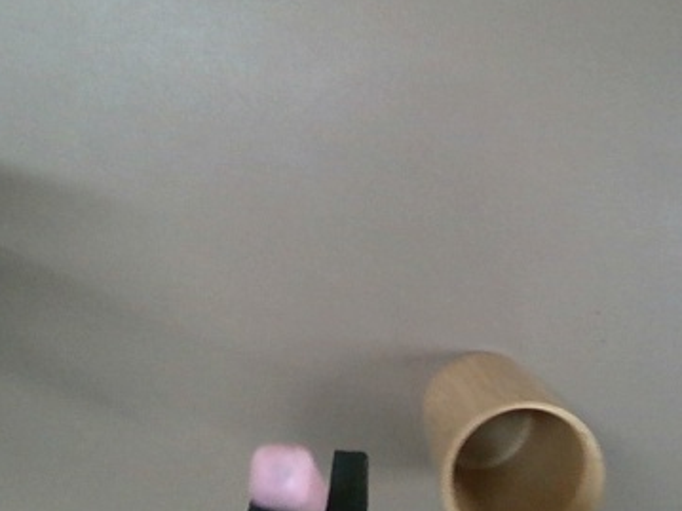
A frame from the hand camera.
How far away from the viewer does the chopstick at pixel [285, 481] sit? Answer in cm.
14.3

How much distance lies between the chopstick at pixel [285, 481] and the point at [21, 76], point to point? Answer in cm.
42.3

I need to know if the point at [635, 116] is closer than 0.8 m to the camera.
yes

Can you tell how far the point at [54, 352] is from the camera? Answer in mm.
495

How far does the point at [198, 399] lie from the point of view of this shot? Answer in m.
0.494

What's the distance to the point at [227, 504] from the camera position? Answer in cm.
49.9

